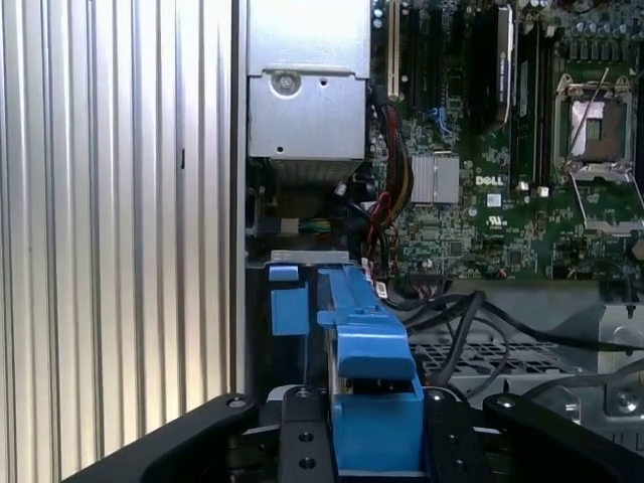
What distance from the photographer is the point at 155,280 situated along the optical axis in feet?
1.204

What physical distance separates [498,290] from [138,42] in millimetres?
410

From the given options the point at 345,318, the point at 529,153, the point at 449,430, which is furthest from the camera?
the point at 529,153

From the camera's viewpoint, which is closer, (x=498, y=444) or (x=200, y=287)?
(x=498, y=444)

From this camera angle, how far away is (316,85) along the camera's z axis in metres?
0.211

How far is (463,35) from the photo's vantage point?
358 mm

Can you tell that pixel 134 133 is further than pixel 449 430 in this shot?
Yes

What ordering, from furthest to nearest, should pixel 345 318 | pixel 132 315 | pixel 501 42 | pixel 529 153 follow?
pixel 132 315 > pixel 529 153 > pixel 501 42 > pixel 345 318

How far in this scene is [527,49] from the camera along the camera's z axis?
350mm

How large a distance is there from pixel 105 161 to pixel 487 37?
0.345m

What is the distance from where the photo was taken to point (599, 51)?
1.202 feet

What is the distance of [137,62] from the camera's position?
14.21 inches

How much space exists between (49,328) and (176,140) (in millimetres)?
207

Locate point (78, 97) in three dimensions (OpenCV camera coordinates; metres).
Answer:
(-0.219, -0.136, 0.356)

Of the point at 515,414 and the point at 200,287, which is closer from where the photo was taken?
the point at 515,414

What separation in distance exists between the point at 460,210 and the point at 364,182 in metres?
0.100

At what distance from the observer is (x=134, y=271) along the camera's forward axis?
365 mm

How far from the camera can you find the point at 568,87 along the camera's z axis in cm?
36.5

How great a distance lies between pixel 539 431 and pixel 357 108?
0.562 ft

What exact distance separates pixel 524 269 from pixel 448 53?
212mm

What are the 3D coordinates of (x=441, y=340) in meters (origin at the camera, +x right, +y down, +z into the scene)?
(0.113, 0.088, 0.374)

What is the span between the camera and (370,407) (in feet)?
0.323

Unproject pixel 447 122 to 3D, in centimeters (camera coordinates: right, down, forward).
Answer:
(11.4, -11.3, 36.1)
